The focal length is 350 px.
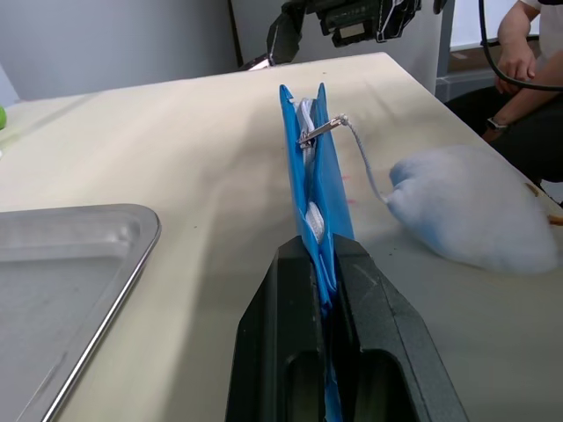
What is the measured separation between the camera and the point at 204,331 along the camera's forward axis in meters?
0.169

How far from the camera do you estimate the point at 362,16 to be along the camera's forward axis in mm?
247

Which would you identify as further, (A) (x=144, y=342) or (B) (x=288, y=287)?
(A) (x=144, y=342)

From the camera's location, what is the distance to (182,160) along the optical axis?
1.172ft

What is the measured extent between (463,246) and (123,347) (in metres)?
0.181

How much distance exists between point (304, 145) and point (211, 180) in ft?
0.677

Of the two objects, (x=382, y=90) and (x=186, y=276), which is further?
(x=382, y=90)

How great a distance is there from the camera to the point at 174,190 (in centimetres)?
30.3

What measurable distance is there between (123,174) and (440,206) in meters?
0.303

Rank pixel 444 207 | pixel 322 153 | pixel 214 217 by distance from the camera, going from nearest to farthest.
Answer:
pixel 322 153 < pixel 444 207 < pixel 214 217

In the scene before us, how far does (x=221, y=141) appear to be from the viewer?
384 mm

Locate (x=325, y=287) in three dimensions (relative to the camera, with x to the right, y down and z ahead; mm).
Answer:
(9, 16, 73)

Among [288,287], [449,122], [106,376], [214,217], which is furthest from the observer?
[449,122]

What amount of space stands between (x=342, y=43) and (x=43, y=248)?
0.278m

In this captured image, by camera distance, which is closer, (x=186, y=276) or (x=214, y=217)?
(x=186, y=276)

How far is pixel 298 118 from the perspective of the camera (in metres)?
0.122

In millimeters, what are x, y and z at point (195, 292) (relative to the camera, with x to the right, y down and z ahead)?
(-49, 46, 192)

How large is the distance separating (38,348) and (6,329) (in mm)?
35

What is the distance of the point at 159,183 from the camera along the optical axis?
12.64 inches

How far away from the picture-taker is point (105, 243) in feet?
0.802

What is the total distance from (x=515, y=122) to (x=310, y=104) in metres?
1.023

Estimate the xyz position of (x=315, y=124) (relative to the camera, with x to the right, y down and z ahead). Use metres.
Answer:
(0.012, -0.031, 0.127)

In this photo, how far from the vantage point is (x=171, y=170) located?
0.343 m
